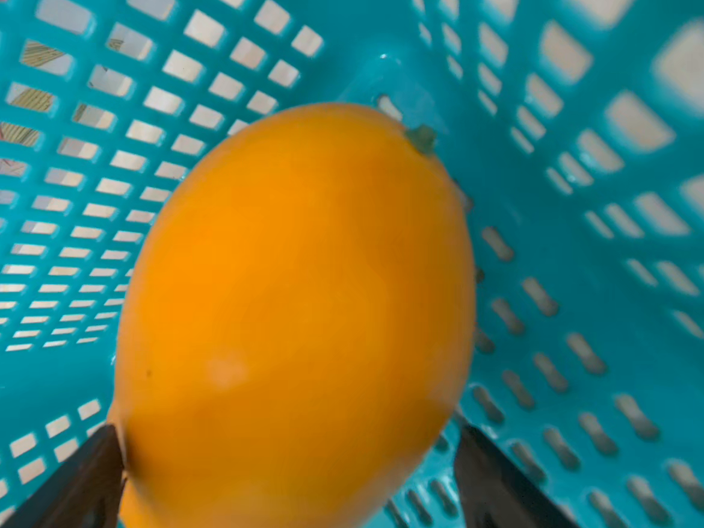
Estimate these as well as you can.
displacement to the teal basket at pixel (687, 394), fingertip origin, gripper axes Right: 8.3cm / up: 1.9cm / back: 0.0cm.
